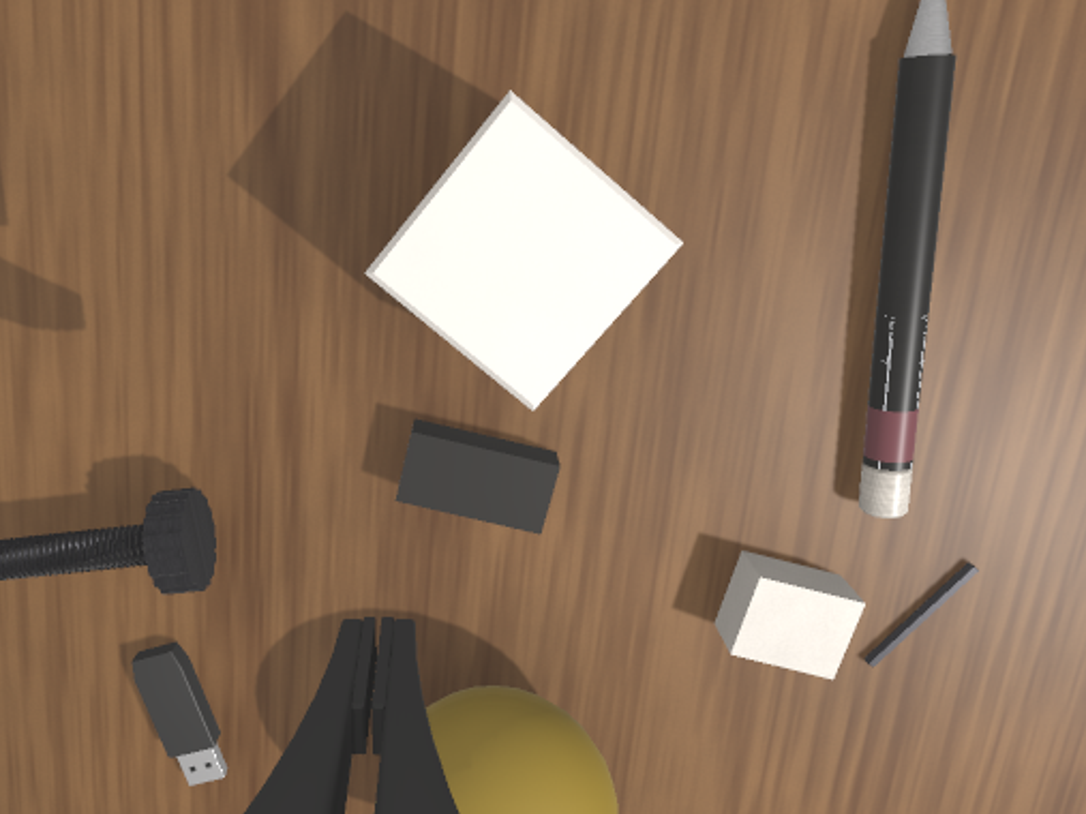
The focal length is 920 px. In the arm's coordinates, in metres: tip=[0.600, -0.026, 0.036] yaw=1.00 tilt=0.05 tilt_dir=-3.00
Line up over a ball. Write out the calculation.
Ball: at (530, 802)
Spot straight below the gripper: (411, 467)
Gap right in the picture ≈ 0.032 m
Gap up in the picture ≈ -0.071 m
Picture right, in the arm's axes = (cos(yaw), sin(yaw)) = (cos(1.00), sin(1.00)) = (0.540, 0.841)
Picture up, in the arm's axes = (-sin(yaw), cos(yaw)) = (-0.841, 0.540)
Move = gap right · picture right + gap up · picture up = 0.032 · (0.540, 0.841) + (-0.071) · (-0.841, 0.540) = (0.077, -0.011) m
Goal = tip + move = (0.600, -0.026) + (0.077, -0.011) = (0.677, -0.037) m
Length of the move = √(0.077² + (-0.011)²) = 0.078 m
Lined up to begin with (within 0.02 m)? 0.078 ≥ 0.02, so no
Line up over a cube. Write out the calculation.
Cube: at (523, 253)
Spot straight below the gripper: (411, 467)
Gap right in the picture ≈ 0.026 m
Gap up in the picture ≈ 0.061 m
Picture right, in the arm's axes = (cos(yaw), sin(yaw)) = (cos(1.00), sin(1.00)) = (0.540, 0.841)
Picture up, in the arm's axes = (-sin(yaw), cos(yaw)) = (-0.841, 0.540)
Move = gap right · picture right + gap up · picture up = 0.026 · (0.540, 0.841) + 0.061 · (-0.841, 0.540) = (-0.037, 0.055) m
Goal = tip + move = (0.600, -0.026) + (-0.037, 0.055) = (0.563, 0.029) m
Length of the move = √((-0.037)² + 0.055²) = 0.066 m
Lined up to begin with (within 0.02 m)? 0.066 ≥ 0.02, so no
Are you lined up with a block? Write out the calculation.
Block: at (478, 476)
Spot straight below the gripper: (411, 467)
Gap right in the picture ≈ 0.018 m
Gap up in the picture ≈ -0.003 m
Picture right, in the arm's axes = (cos(yaw), sin(yaw)) = (cos(1.00), sin(1.00)) = (0.540, 0.841)
Picture up, in the arm's axes = (-sin(yaw), cos(yaw)) = (-0.841, 0.540)
Move = gap right · picture right + gap up · picture up = 0.018 · (0.540, 0.841) + (-0.003) · (-0.841, 0.540) = (0.012, 0.014) m
Goal = tip + move = (0.600, -0.026) + (0.012, 0.014) = (0.612, -0.012) m
Length of the move = √(0.012² + 0.014²) = 0.018 m
Lined up (within 0.02 m)? 0.018 < 0.02, so yes
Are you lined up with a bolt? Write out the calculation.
Bolt: at (163, 545)
Spot straight below the gripper: (411, 467)
Gap right in the picture ≈ -0.064 m
Gap up in the picture ≈ -0.019 m
Picture right, in the arm's axes = (cos(yaw), sin(yaw)) = (cos(1.00), sin(1.00)) = (0.540, 0.841)
Picture up, in the arm's axes = (-sin(yaw), cos(yaw)) = (-0.841, 0.540)
Move = gap right · picture right + gap up · picture up = -0.064 · (0.540, 0.841) + (-0.019) · (-0.841, 0.540) = (-0.019, -0.064) m
Goal = tip + move = (0.600, -0.026) + (-0.019, -0.064) = (0.581, -0.090) m
Length of the move = √((-0.019)² + (-0.064)²) = 0.067 m
Lined up (within 0.02 m)? 0.067 ≥ 0.02, so no
